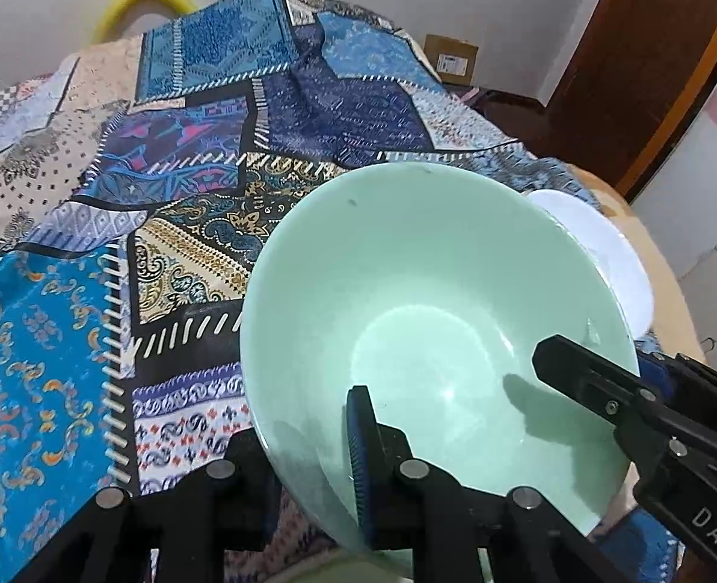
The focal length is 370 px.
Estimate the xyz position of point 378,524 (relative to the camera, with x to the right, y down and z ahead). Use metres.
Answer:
(0.005, 0.047, 0.065)

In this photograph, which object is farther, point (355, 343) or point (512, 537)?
point (355, 343)

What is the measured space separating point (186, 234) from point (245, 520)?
7.82 inches

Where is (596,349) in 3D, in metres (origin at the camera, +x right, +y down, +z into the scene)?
(0.104, 0.023, 0.134)

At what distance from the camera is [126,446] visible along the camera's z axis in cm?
15.8

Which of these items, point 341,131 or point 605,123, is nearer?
point 341,131

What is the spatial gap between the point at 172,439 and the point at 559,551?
18.0 centimetres

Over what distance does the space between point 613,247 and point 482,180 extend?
226 millimetres

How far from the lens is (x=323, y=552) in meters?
0.131

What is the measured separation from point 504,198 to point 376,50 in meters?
0.516

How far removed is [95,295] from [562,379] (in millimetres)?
263

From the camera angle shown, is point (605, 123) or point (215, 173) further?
point (605, 123)

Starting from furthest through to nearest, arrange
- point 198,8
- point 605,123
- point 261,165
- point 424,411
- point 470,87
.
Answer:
point 605,123, point 470,87, point 198,8, point 261,165, point 424,411

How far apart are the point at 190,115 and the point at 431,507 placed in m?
0.498

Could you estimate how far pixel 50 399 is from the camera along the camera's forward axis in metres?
0.157

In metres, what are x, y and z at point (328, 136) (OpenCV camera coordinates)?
(-0.028, -0.155, 0.345)

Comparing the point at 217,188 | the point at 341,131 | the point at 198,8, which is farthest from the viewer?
the point at 198,8

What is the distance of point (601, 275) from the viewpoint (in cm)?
13.7

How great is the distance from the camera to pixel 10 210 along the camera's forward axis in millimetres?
278

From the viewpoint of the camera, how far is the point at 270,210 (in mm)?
233

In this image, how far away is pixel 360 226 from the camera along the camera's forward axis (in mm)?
140

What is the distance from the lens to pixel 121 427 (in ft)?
0.535

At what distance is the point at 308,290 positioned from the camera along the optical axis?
125mm
